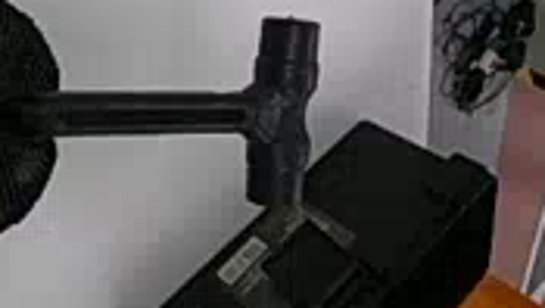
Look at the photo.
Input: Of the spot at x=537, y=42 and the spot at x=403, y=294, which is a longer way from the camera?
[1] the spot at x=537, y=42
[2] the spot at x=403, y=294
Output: [1]
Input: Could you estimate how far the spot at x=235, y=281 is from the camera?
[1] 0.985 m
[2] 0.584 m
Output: [2]
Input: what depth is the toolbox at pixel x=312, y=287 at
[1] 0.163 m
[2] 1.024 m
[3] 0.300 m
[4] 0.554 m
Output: [4]
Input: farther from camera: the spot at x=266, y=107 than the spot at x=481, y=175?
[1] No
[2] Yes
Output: [1]
